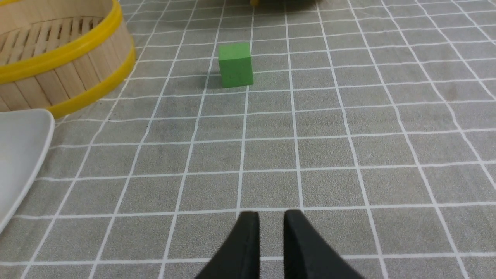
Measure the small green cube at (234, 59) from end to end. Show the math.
Actual size: about 4.6 cm
Endpoints: (233, 44), (237, 86)
Apparent size = sqrt((237 - 233)^2 + (86 - 44)^2) = 42 px
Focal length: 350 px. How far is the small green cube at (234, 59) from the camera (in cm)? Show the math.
Depth = focal length * actual size / apparent size = 350 * 4.6 / 42 = 38.3 cm
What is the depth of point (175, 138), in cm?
33.4
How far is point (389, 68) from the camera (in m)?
0.39
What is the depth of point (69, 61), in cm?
35.5
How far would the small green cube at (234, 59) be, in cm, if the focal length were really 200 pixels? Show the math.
Depth = focal length * actual size / apparent size = 200 * 4.6 / 42 = 21.9 cm
